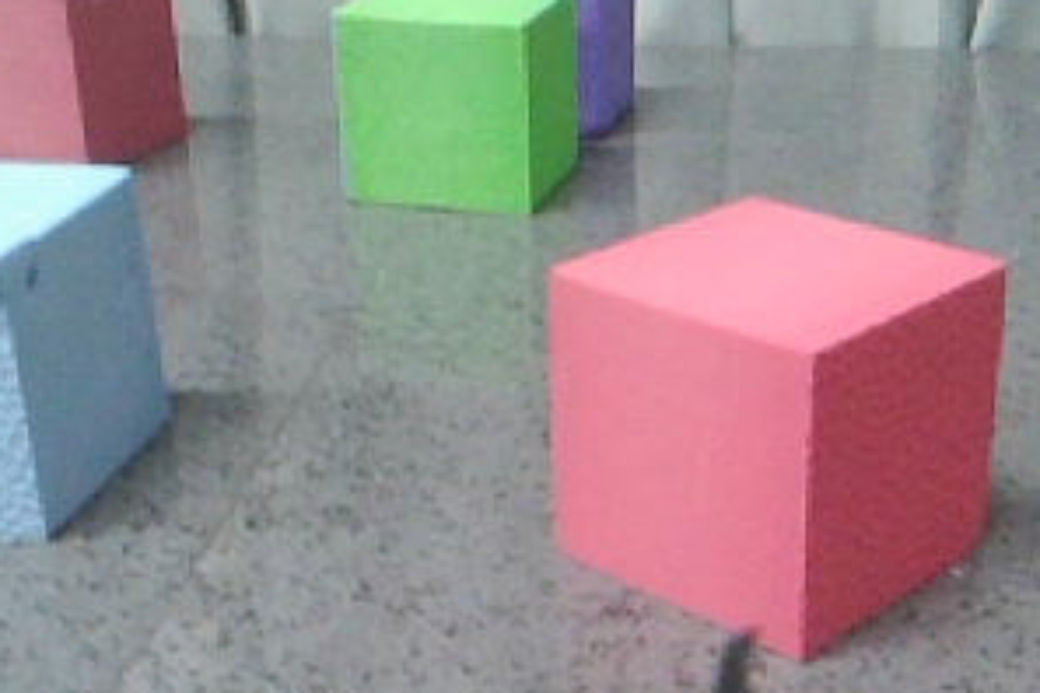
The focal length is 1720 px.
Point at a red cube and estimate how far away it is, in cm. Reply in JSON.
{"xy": [775, 376], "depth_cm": 28.6}
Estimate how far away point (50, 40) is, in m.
0.548
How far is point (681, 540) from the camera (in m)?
0.315
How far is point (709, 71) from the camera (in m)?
0.714
